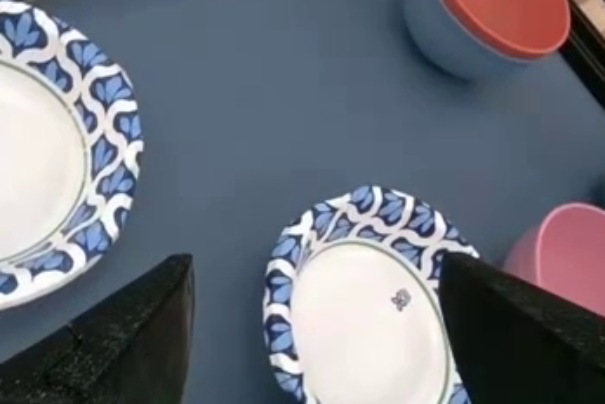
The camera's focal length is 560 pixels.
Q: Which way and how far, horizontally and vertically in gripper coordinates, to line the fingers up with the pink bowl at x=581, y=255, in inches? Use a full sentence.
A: The gripper should go 9.7 inches to the right and 6.3 inches down.
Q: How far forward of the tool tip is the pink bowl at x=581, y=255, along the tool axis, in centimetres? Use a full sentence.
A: Ignoring sideways offset, the pink bowl at x=581, y=255 is ahead of the fingertips along the tool axis by 31.5 centimetres.
